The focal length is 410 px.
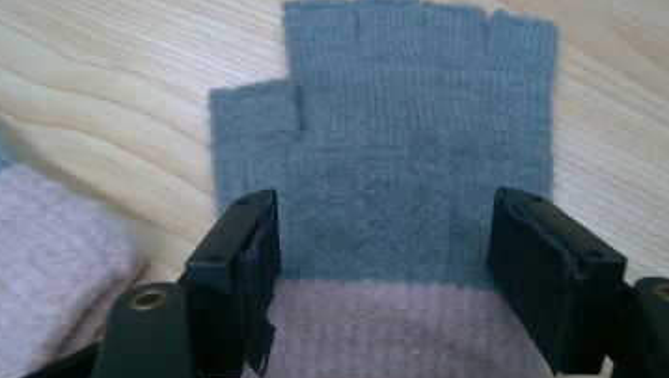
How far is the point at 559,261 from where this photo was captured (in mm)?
67

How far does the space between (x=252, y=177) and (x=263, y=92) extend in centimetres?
3.1

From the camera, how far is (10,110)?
146 mm

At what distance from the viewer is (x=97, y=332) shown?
9.8 centimetres

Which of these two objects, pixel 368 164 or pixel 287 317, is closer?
pixel 287 317

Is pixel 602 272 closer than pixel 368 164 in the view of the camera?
Yes

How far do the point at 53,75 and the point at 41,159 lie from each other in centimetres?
3.4

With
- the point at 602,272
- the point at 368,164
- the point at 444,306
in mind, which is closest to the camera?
the point at 602,272

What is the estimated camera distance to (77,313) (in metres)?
0.106

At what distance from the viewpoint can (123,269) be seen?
0.113 meters

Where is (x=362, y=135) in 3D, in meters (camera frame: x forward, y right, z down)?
(0.128, 0.009, -0.017)

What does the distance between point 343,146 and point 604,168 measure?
3.39 inches

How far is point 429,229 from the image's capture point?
100 millimetres

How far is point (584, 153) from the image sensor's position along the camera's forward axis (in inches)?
5.16

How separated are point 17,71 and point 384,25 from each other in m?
0.134

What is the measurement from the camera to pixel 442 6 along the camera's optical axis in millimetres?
146

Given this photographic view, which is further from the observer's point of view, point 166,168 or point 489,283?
point 166,168

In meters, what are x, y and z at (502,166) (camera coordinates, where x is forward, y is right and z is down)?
(0.123, 0.052, -0.007)

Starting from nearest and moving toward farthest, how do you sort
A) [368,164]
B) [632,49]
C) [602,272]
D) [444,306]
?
[602,272], [444,306], [368,164], [632,49]

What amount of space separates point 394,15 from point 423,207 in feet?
0.244

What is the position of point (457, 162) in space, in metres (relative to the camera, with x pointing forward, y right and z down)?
(0.125, 0.038, -0.008)

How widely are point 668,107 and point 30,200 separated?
20.6 cm

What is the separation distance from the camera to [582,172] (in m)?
0.129
